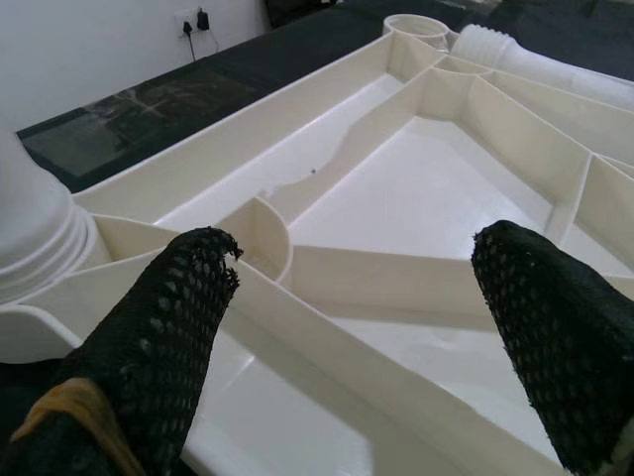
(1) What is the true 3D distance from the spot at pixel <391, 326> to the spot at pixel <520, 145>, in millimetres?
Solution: Approx. 166mm
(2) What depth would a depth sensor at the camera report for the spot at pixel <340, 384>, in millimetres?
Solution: Approx. 147mm
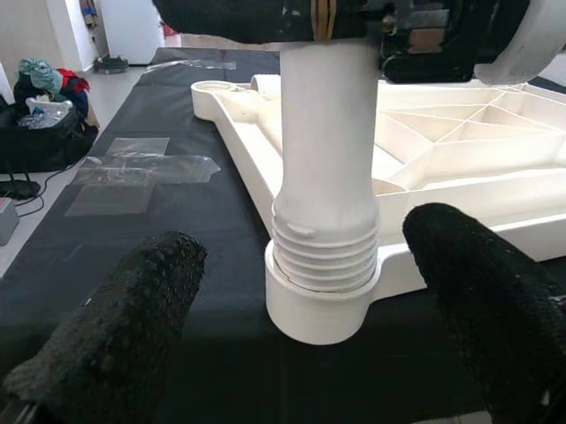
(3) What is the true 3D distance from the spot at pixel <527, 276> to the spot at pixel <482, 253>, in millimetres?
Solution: Approx. 10mm
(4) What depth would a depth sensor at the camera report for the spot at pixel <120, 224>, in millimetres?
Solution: Approx. 302mm
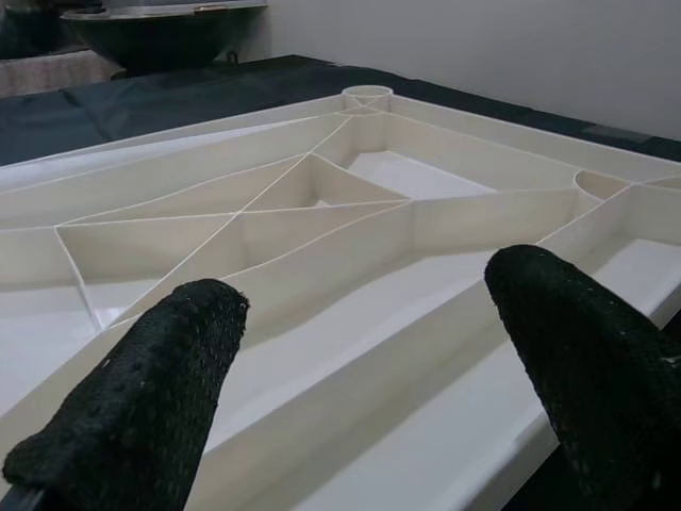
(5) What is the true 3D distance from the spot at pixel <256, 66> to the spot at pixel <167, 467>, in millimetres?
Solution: Approx. 815mm
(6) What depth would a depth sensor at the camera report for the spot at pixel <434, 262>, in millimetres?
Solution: Approx. 239mm
